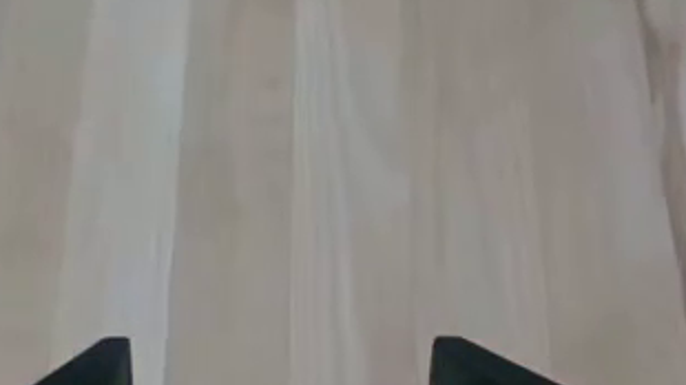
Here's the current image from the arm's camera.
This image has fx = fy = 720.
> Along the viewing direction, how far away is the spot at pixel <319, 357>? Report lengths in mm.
In this image, the depth of the spot at pixel <319, 357> is roughly 264 millimetres.
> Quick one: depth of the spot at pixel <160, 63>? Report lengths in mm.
From the lens, the spot at pixel <160, 63> is about 313 millimetres away.
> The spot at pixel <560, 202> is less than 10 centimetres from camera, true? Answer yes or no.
no
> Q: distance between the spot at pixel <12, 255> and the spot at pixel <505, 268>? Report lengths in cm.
The spot at pixel <505, 268> lies at a distance from the spot at pixel <12, 255> of about 19 centimetres.
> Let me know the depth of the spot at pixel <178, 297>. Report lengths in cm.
The spot at pixel <178, 297> is at a depth of 27 centimetres.
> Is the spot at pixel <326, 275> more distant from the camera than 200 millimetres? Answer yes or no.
yes
